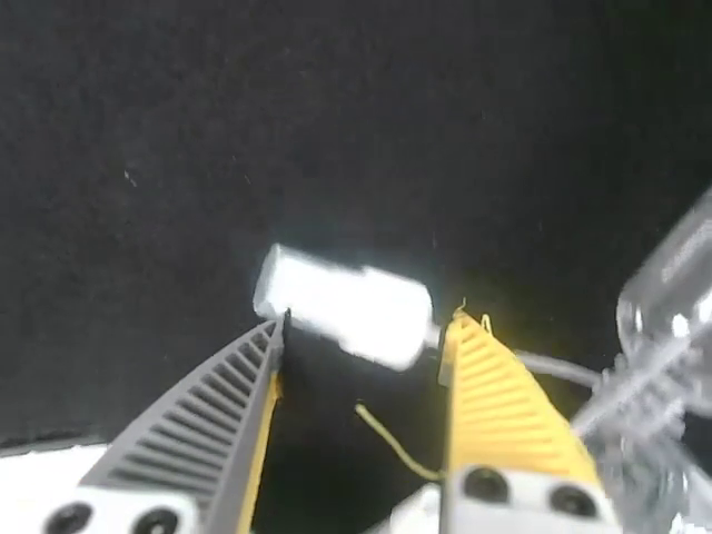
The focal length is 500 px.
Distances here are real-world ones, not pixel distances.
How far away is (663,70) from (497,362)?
7.9 cm

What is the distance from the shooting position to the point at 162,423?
0.300 ft

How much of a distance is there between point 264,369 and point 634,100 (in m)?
0.107

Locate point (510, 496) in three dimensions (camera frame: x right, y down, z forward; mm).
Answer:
(25, 35, 75)

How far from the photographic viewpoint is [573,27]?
113mm

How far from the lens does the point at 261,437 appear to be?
10.5 cm

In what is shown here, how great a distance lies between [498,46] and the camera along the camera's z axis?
0.378 feet

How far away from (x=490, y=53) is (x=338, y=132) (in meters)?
0.039

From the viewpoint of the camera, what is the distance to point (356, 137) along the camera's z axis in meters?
0.124

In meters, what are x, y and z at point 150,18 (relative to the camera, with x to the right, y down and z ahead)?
(-0.043, -0.053, 0.112)

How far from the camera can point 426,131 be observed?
0.407 feet

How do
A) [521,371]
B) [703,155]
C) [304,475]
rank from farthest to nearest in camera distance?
[304,475] → [703,155] → [521,371]

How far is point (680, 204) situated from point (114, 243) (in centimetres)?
15.0

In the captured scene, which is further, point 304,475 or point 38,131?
point 304,475

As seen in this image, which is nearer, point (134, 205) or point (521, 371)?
point (521, 371)

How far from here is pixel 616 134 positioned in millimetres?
125

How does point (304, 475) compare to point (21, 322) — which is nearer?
point (21, 322)

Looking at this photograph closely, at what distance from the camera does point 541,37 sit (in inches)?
4.51

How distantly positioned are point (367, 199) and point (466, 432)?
6.4 cm

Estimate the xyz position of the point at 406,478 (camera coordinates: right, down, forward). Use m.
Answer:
(0.022, 0.078, 0.180)

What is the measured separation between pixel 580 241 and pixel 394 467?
99 mm

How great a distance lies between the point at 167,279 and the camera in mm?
142

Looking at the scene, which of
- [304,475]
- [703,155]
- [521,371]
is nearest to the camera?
[521,371]
